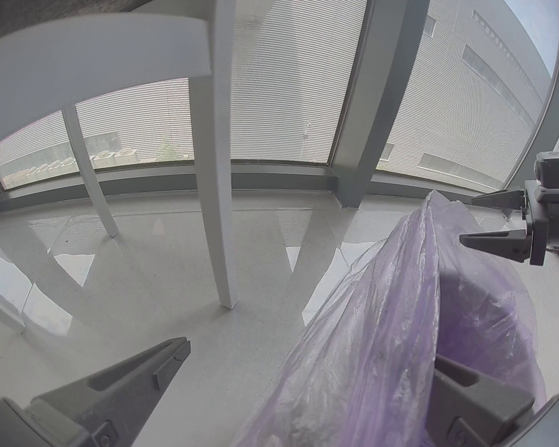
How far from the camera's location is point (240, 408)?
0.219 meters

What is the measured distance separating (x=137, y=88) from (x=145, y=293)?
520 millimetres

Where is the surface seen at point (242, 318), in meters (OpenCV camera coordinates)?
(-0.066, 0.167, 0.328)

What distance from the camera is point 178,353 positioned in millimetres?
75

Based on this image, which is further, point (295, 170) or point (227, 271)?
point (295, 170)

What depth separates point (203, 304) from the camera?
336mm

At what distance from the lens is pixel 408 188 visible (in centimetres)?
71.7

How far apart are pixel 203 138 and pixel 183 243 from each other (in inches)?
13.86

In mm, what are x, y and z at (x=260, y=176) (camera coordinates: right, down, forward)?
(-57, -141, 595)

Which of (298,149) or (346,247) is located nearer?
(346,247)

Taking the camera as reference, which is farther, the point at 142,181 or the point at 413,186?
the point at 413,186

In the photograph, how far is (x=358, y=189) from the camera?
58.1 centimetres

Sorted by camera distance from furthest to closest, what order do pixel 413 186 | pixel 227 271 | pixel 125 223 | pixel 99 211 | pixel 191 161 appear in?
1. pixel 413 186
2. pixel 191 161
3. pixel 125 223
4. pixel 99 211
5. pixel 227 271

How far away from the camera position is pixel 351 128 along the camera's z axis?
0.529m

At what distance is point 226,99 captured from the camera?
0.455 feet

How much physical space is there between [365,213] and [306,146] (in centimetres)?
28.6

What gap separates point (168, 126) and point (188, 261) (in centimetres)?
39.5

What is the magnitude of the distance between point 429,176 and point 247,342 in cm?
99.8

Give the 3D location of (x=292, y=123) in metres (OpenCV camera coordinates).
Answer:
(0.040, -0.301, 0.572)

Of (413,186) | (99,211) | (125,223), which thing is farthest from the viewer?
(413,186)

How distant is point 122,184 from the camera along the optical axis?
0.518 m

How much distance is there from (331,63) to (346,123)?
17.7 centimetres

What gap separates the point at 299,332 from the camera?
12.78 inches
